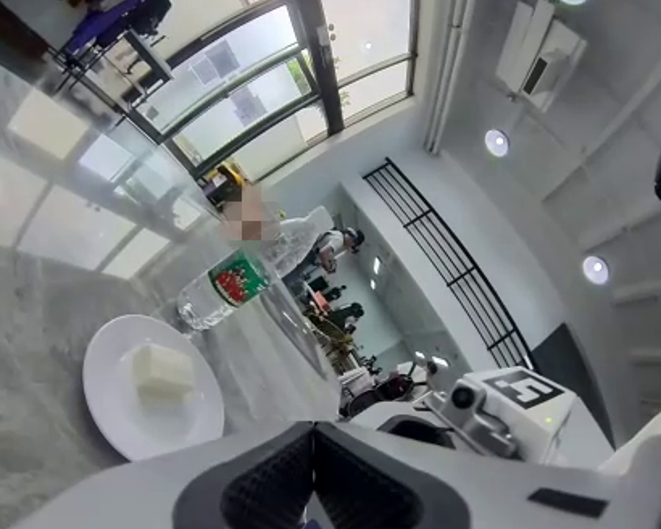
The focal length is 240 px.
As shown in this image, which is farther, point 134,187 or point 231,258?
point 134,187

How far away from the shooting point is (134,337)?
0.20 m

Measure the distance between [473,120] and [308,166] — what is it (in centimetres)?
409.8

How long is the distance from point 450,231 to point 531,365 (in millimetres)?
3563

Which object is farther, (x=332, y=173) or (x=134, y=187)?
(x=332, y=173)

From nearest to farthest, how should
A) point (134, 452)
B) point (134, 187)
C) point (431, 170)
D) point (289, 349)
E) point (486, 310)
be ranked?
1. point (134, 452)
2. point (134, 187)
3. point (289, 349)
4. point (486, 310)
5. point (431, 170)

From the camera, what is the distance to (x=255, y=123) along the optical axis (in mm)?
3787

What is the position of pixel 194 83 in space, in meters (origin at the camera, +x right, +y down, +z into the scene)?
(-1.752, -2.513, 2.654)

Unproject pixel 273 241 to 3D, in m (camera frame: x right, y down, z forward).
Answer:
(-0.073, -0.031, 0.309)

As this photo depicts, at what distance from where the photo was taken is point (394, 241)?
5461mm

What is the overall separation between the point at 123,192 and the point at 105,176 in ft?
0.13

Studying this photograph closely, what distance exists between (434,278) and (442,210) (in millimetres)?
1651

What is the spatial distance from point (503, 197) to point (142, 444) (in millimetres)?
6968

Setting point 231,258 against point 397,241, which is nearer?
point 231,258

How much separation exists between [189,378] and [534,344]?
6.61 m

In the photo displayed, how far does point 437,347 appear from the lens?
18.910 ft

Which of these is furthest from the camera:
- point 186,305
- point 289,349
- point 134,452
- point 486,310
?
point 486,310

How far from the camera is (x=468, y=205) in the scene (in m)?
5.47

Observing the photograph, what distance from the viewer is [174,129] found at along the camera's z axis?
2.97 m

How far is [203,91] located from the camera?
2.83 meters

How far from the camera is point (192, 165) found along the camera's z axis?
3652 mm

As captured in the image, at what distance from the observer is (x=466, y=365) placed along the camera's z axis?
4.64 metres

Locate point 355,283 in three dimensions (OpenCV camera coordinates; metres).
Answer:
(0.741, 0.540, 7.145)
